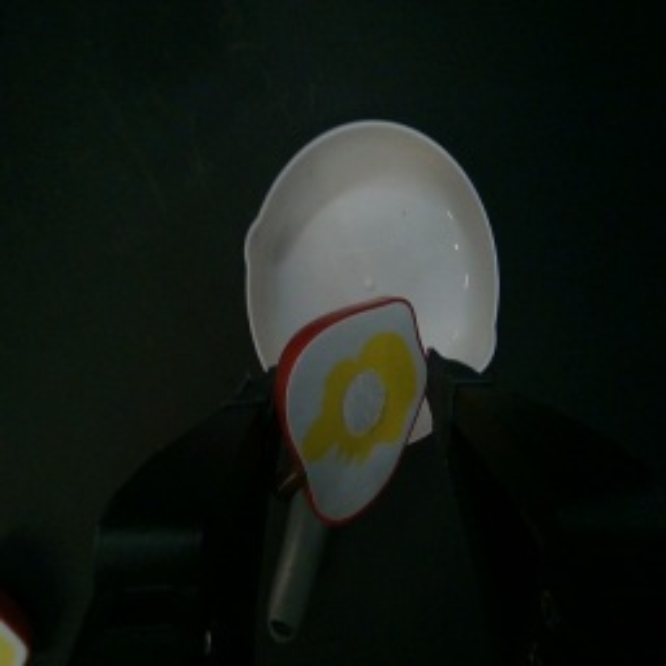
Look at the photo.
the depth at pixel (638,196) (m)? 0.208
Tell me if pixel (630,500) is nearer to the camera than 0.05m. Nope
I need to know which of pixel (573,175) and pixel (232,448) is farther from the camera. pixel (573,175)
Tell me the distance from the viewpoint to pixel (417,560). (in m) 0.225
what depth is pixel (27,479) at
(in m) 0.230
depth of pixel (573,269)
(in m) 0.212
